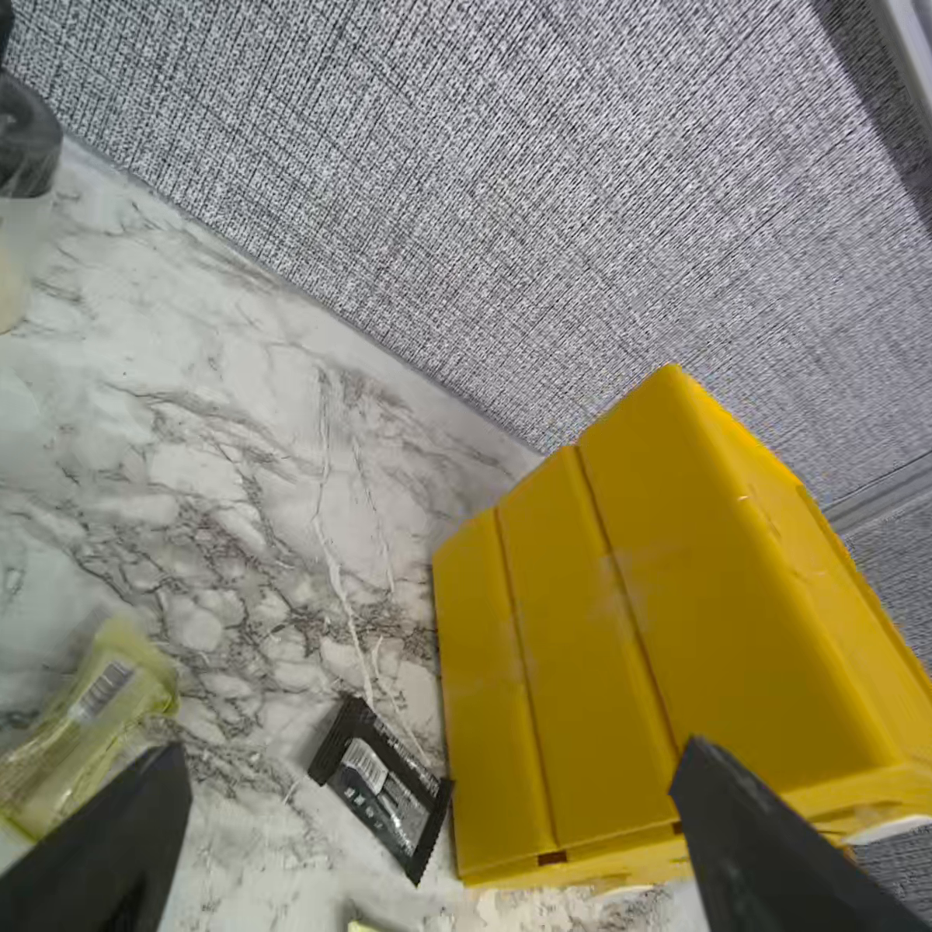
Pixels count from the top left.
the pale yellow packet at pixel <48, 774> horizontal side vs hand:
Left
lateral correction for the black packet at pixel <385, 784>:
Left
fingers to the pale yellow packet at pixel <48, 774> forward along the tool axis:
6 cm
approach-axis distance from the jaw tips to the bright yellow plastic drawer box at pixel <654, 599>:
14 cm
Up or down in image to aim the jaws at the pale yellow packet at pixel <48, 774>:
Down
the bright yellow plastic drawer box horizontal side vs hand:
Right
the black packet at pixel <385, 784> forward distance from tips along the tool axis:
11 cm
